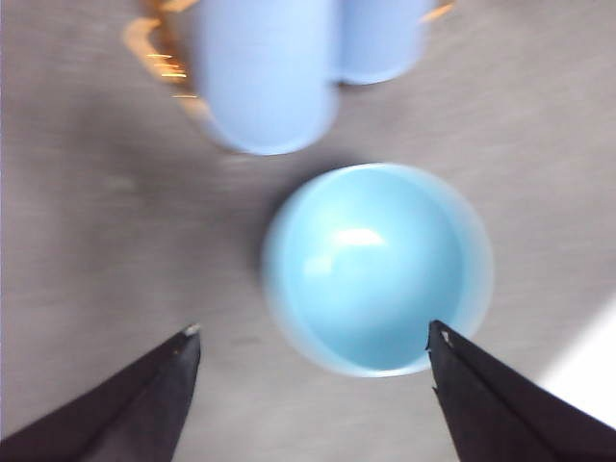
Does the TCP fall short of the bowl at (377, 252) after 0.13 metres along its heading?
Yes.
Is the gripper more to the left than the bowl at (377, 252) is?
Yes.
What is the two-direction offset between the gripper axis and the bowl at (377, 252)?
Right by 0.043 metres, then down by 0.050 metres.
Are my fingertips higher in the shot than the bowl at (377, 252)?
No.
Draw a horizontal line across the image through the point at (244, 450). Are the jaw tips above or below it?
Above.
